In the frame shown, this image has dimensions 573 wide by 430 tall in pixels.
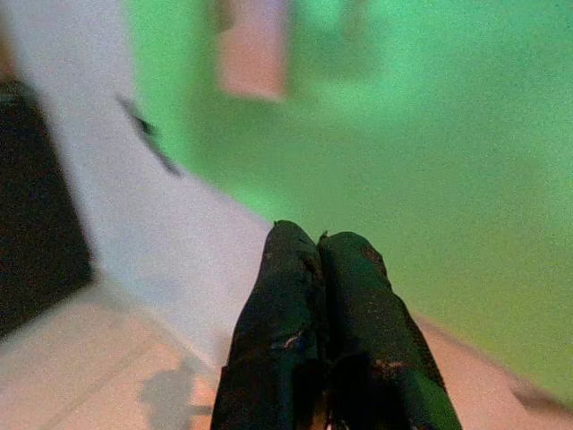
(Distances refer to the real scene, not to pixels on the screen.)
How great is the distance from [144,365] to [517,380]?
0.750 m

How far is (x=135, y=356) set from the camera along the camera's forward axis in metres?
0.809

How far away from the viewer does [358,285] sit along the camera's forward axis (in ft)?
0.223

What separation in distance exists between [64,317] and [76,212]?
25.5cm

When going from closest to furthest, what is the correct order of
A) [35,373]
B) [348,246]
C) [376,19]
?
1. [348,246]
2. [376,19]
3. [35,373]

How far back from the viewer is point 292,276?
0.067 meters

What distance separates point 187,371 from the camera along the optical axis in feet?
2.636

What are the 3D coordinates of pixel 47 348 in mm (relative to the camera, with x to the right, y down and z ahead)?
(-544, 307, 808)

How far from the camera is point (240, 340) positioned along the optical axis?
0.205ft

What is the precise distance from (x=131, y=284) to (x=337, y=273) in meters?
0.885

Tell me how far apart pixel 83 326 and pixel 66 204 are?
28.8 centimetres

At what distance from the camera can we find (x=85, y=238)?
85.6 centimetres

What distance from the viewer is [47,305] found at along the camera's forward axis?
2.827 feet

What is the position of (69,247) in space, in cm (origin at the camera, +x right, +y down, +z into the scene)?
(-51.2, 8.2, 83.9)

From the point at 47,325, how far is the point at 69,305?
0.060 meters

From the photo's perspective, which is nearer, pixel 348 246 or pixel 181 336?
pixel 348 246

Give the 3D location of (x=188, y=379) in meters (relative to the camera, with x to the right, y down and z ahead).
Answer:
(-0.220, 0.369, 0.794)

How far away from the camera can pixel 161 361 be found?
2.656 feet

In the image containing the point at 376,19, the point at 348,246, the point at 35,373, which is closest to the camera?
the point at 348,246

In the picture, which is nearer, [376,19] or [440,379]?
[440,379]

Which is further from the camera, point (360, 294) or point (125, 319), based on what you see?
point (125, 319)

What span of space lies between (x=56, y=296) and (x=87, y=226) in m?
0.195

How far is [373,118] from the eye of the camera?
0.253 metres
